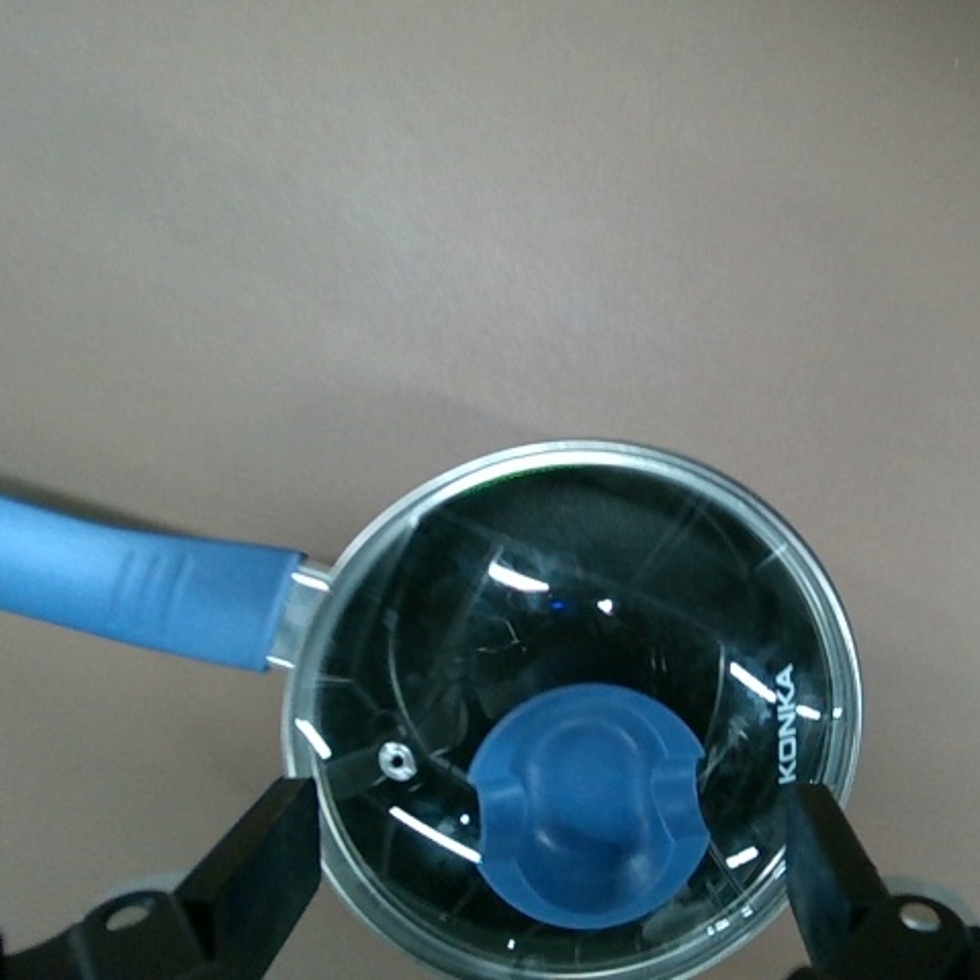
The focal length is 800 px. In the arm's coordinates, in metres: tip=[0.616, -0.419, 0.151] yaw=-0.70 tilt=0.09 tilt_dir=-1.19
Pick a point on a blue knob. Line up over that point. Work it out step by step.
Blue knob: at (584, 776)
Where the gripper would land: (553, 744)
Error right in the image ≈ 0.007 m
Error up in the image ≈ -0.008 m
Image right, in the arm's axes = (cos(yaw), sin(yaw)) = (cos(-0.70), sin(-0.70)) = (0.765, -0.644)
Image up, in the arm's axes = (-sin(yaw), cos(yaw)) = (0.644, 0.765)
Move = error right × image right + error up × image up = 0.007 × (0.765, -0.644) + (-0.008) × (0.644, 0.765) = (0.000, -0.011) m
Target = tip + move = (0.616, -0.419) + (0.000, -0.011) = (0.616, -0.430) m
Distance to move = √(0.000² + (-0.011)²) = 0.011 m
Lined up before the move (within 0.02 m)? 0.011 < 0.02, so yes
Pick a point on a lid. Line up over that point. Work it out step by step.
Lid: at (565, 571)
Where the gripper would land: (553, 744)
Error right in the image ≈ 0.005 m
Error up in the image ≈ 0.029 m
Image right, in the arm's axes = (cos(yaw), sin(yaw)) = (cos(-0.70), sin(-0.70)) = (0.765, -0.644)
Image up, in the arm's axes = (-sin(yaw), cos(yaw)) = (0.644, 0.765)
Move = error right × image right + error up × image up = 0.005 × (0.765, -0.644) + 0.029 × (0.644, 0.765) = (0.023, 0.019) m
Target = tip + move = (0.616, -0.419) + (0.023, 0.019) = (0.639, -0.400) m
Distance to move = √(0.023² + 0.019²) = 0.030 m
Lined up before the move (within 0.02 m)? 0.030 ≥ 0.02, so no
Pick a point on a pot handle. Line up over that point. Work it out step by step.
Pot handle: at (187, 596)
Where the gripper would land: (553, 744)
Error right in the image ≈ -0.104 m
Error up in the image ≈ 0.027 m
Image right, in the arm's axes = (cos(yaw), sin(yaw)) = (cos(-0.70), sin(-0.70)) = (0.765, -0.644)
Image up, in the arm's axes = (-sin(yaw), cos(yaw)) = (0.644, 0.765)
Move = error right × image right + error up × image up = -0.104 × (0.765, -0.644) + 0.027 × (0.644, 0.765) = (-0.062, 0.088) m
Target = tip + move = (0.616, -0.419) + (-0.062, 0.088) = (0.554, -0.331) m
Distance to move = √((-0.062)² + 0.088²) = 0.108 m
Lined up before the move (within 0.02 m)? 0.108 ≥ 0.02, so no
